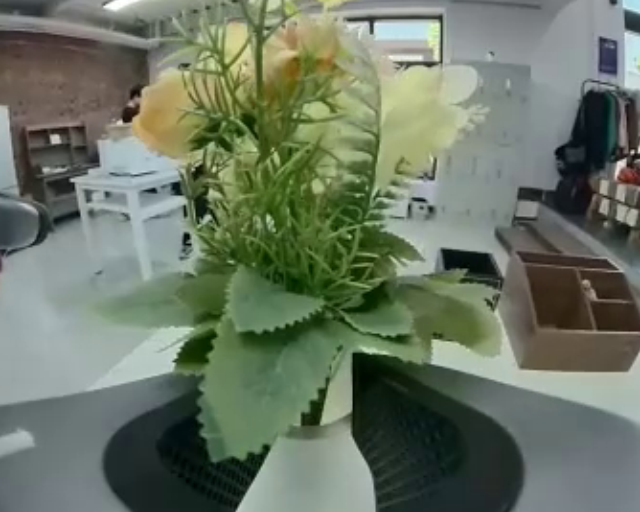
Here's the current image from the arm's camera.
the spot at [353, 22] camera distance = 303 centimeters
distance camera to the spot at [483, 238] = 281 centimeters
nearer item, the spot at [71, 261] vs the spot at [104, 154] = the spot at [104, 154]
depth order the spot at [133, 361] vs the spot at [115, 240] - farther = the spot at [115, 240]
